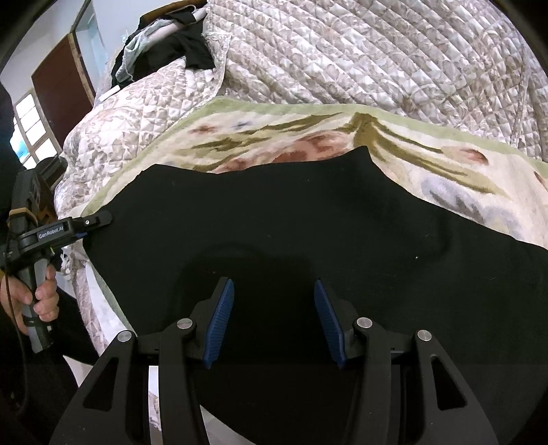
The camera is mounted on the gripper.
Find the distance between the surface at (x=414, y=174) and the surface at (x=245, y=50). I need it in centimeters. Roughly 50.1 centimeters
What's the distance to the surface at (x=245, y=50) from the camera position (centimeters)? Roughly 39.1 centimeters
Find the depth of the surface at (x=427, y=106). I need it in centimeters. Roughly 28.9 centimeters
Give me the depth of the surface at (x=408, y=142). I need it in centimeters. Roughly 24.6 centimeters
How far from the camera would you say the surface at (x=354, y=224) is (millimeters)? Roughly 143 millimeters
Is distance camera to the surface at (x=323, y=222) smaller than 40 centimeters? Yes
